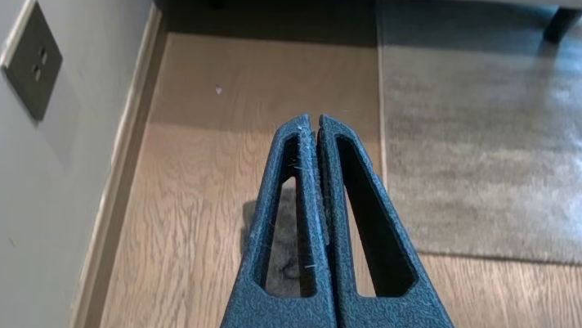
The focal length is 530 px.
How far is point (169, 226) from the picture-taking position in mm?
803

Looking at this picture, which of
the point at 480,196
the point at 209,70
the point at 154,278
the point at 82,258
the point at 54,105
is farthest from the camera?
the point at 209,70

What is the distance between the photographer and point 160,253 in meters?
0.781

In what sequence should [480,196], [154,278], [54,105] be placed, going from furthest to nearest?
[480,196]
[154,278]
[54,105]

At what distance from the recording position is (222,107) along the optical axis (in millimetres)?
919

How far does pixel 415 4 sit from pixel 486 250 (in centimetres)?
51.2

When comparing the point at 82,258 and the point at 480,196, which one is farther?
the point at 480,196

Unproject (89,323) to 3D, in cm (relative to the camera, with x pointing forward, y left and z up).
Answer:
(68.0, 26.2, -20.7)

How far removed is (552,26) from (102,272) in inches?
35.72

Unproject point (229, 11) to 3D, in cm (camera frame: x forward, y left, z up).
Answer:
(103.7, 12.2, 29.8)

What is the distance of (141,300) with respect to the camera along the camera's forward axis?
29.32 inches

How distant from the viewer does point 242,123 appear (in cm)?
90.6

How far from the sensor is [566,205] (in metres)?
0.858

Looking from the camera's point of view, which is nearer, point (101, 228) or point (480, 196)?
point (101, 228)

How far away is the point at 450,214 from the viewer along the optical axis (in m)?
0.837

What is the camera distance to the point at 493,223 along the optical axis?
835 mm

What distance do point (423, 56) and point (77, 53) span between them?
630 mm

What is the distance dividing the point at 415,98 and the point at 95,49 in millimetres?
544

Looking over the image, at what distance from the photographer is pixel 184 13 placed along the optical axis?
3.357ft

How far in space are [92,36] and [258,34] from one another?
0.407 m

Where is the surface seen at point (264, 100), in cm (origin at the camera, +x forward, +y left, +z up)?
(93.3, 4.8, 11.1)

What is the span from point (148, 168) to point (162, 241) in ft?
0.427

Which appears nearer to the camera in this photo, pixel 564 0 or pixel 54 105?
pixel 54 105
